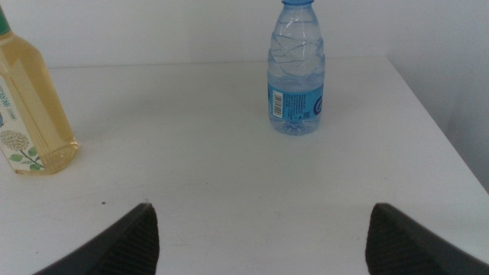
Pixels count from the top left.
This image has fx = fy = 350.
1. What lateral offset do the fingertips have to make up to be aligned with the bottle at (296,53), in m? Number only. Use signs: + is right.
+0.046
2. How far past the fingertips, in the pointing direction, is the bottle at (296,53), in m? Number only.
0.269
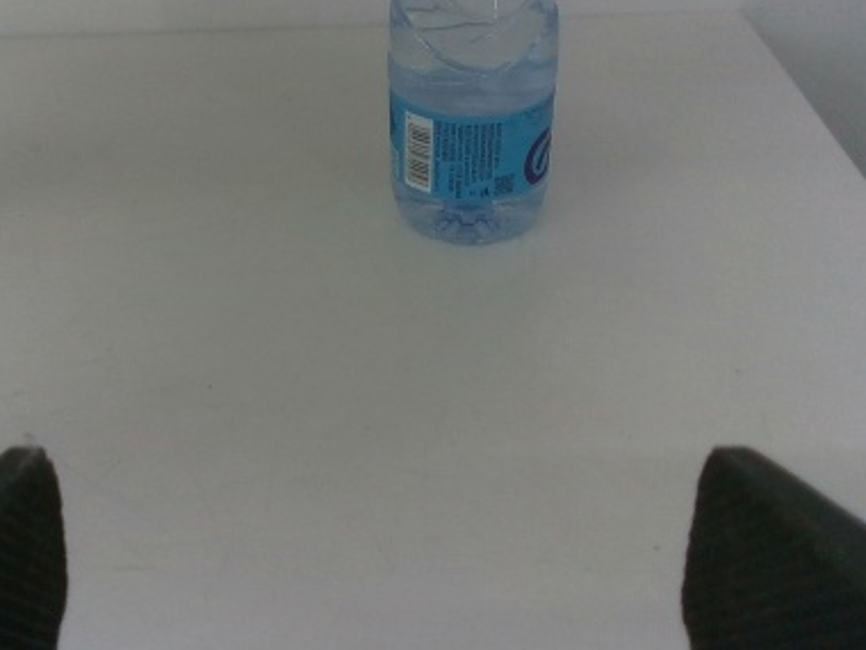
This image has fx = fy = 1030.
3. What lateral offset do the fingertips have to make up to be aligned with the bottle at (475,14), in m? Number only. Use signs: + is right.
+0.046
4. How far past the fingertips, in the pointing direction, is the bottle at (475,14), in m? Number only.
0.271
